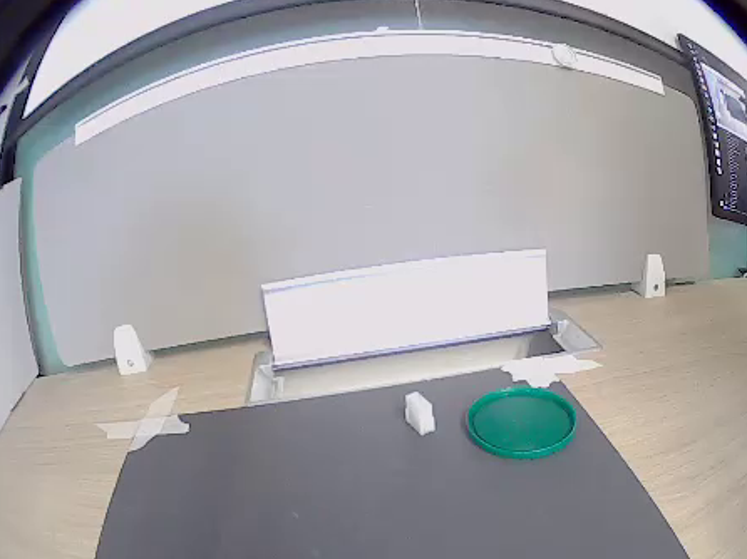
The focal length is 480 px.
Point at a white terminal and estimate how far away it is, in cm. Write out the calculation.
Pixel: (419, 414)
Opposite edges: (415, 391), (423, 436)
Size in pixels = √((423 − 415)² + (436 − 391)²) = 46 px
Real size ≈ 3.4 cm
Depth = focal length × real size / size in pixels = 480 × 3.4 / 46 = 35.5 cm
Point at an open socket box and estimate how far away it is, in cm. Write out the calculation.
Pixel: (409, 307)
Opposite edges: (270, 341), (549, 301)
Size in pixels = √((549 − 270)² + (341 − 301)²) = 282 px
Real size ≈ 31.4 cm
Depth = focal length × real size / size in pixels = 480 × 31.4 / 282 = 53.4 cm
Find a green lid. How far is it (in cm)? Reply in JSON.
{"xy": [521, 422], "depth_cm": 35.1}
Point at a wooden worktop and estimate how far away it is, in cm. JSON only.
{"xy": [727, 382], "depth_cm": 35.0}
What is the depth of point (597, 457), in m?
0.30
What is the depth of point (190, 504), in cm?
29.2
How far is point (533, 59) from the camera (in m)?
0.41
